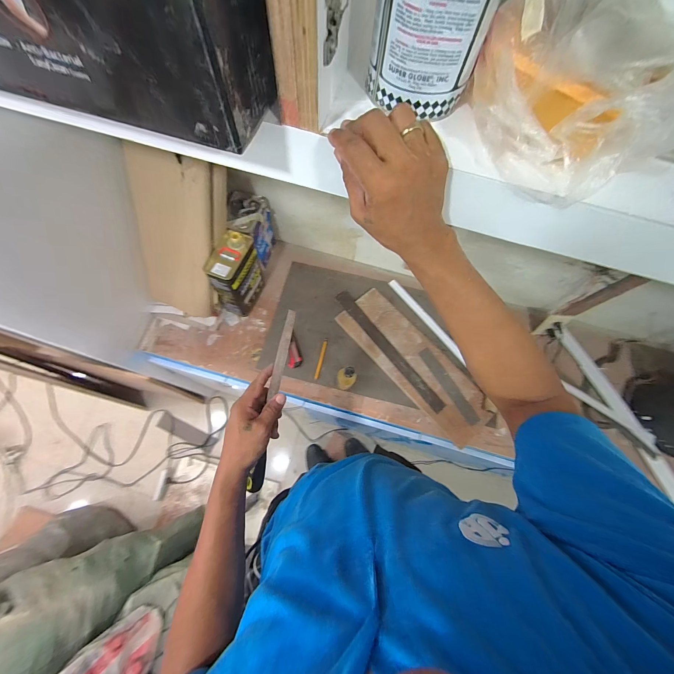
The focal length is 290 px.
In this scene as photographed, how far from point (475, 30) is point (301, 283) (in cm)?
87.4

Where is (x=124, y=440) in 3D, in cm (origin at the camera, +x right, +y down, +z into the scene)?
(-120.8, 59.0, 163.9)

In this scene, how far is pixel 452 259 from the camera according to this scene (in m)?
0.307

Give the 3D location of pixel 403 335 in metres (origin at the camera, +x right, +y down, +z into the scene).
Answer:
(0.243, -0.006, 1.047)

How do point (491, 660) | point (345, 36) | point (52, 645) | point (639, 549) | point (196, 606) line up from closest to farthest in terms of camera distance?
point (491, 660) < point (639, 549) < point (345, 36) < point (196, 606) < point (52, 645)

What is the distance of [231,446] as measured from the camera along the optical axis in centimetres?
40.6

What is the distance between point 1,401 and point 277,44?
242.7 cm

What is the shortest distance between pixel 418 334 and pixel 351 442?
0.719 m

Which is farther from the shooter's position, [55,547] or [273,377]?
[55,547]

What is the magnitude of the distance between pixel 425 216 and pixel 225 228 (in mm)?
751

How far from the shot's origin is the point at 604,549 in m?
0.197

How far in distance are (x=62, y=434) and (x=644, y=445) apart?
262.5 cm

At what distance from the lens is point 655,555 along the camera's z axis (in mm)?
182

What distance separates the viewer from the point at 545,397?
0.325 metres

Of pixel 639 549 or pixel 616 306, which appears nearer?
pixel 639 549

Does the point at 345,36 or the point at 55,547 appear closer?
the point at 345,36

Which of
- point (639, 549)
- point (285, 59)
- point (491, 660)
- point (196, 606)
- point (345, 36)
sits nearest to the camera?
point (491, 660)

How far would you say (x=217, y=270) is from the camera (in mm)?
842

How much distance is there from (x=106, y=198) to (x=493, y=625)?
1.039 meters

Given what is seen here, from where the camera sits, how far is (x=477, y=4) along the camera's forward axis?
21.8 centimetres

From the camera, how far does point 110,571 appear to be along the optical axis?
1.048 metres

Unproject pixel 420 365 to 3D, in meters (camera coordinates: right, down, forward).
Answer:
(0.294, 0.100, 1.019)

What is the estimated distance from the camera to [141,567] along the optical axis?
1.135 meters
